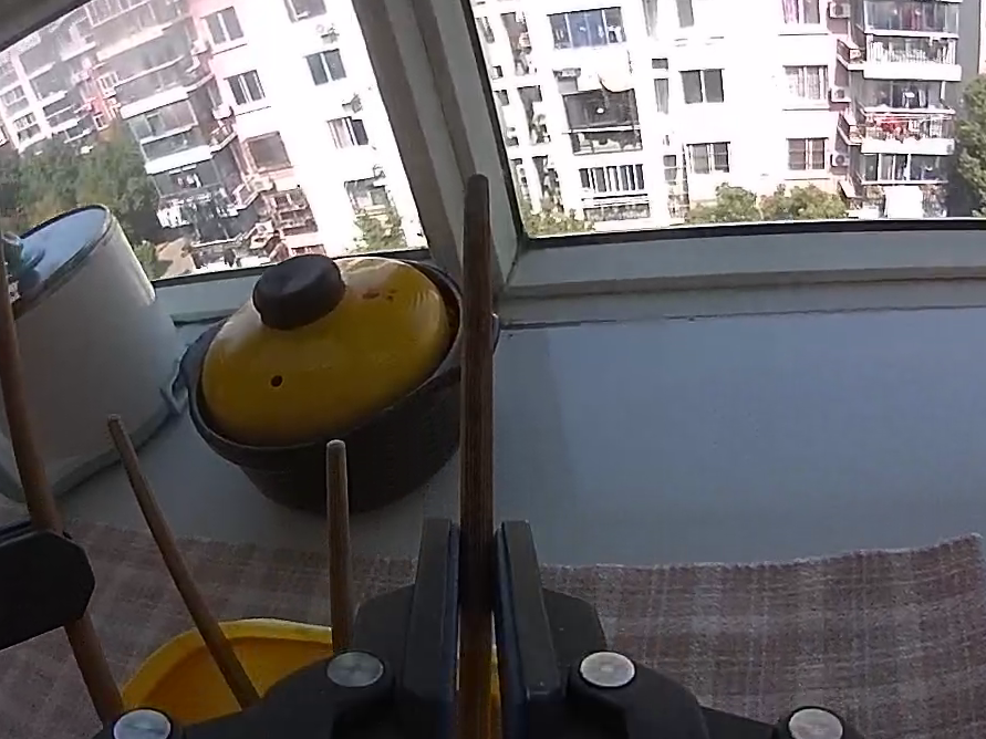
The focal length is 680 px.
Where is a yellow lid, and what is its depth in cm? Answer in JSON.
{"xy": [331, 340], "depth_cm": 34.1}
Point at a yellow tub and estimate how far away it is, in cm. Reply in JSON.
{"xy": [183, 664], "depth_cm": 16.4}
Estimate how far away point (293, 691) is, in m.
0.074
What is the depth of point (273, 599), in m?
0.339
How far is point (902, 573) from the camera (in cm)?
25.7
